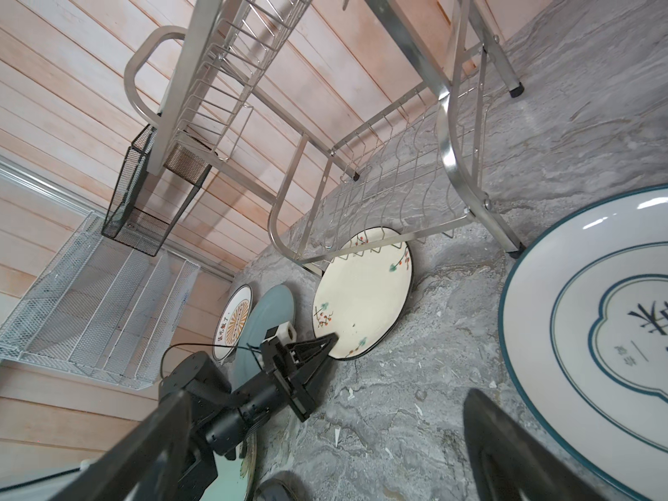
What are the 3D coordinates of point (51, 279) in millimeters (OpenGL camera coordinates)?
(-649, -62, -624)

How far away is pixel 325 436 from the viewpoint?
37.7 centimetres

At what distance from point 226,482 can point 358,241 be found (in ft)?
1.483

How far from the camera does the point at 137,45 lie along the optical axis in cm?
51.1

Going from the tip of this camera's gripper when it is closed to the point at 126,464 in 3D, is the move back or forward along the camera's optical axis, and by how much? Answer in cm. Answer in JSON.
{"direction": "back", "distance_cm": 3.6}

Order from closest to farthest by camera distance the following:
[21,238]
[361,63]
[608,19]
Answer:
1. [608,19]
2. [361,63]
3. [21,238]

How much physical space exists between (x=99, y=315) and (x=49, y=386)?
176 mm

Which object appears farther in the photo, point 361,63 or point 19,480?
point 361,63

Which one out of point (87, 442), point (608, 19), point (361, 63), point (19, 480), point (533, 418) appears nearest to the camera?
point (533, 418)

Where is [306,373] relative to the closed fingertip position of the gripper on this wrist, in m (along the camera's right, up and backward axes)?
(-0.034, -0.105, -0.282)

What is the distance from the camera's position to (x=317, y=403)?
16.33 inches

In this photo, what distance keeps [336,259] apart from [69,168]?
30.55 inches

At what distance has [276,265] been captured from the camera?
75.9 cm

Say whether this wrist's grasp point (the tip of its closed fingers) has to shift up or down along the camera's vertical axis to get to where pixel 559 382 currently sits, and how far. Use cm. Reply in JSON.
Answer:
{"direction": "down", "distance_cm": 4.6}

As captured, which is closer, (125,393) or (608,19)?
(608,19)

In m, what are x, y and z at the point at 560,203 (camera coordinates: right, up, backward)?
(0.224, 0.043, -0.284)

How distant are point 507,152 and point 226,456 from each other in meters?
0.514

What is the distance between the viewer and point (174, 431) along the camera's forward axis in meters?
0.074

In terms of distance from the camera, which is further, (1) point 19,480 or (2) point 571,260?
(1) point 19,480

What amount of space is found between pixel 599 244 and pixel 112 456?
0.322m

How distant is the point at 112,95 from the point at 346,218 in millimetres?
555

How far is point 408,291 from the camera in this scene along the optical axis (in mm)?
367

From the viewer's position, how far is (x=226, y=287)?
1.018 m

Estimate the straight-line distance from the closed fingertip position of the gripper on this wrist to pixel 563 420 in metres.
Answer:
0.215

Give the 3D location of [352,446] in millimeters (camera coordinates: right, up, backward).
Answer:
(22, -220, -340)

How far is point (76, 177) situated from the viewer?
741 millimetres

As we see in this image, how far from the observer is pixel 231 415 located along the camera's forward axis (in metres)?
0.355
